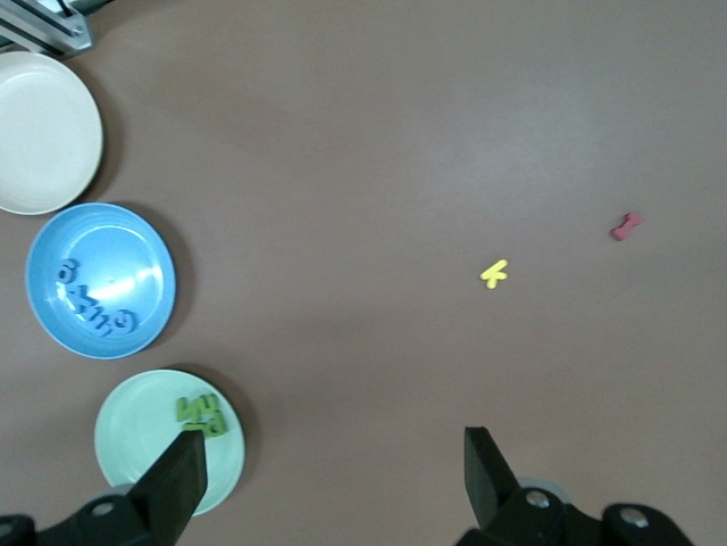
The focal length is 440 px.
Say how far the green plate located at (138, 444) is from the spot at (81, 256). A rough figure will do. 10 in.
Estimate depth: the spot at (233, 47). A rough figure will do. 21 in.
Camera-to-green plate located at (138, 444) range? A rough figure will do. 23 in.
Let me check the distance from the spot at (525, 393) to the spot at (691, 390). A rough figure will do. 8 in.
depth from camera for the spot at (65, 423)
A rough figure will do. 24 in.
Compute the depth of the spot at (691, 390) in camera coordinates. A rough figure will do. 21 in.
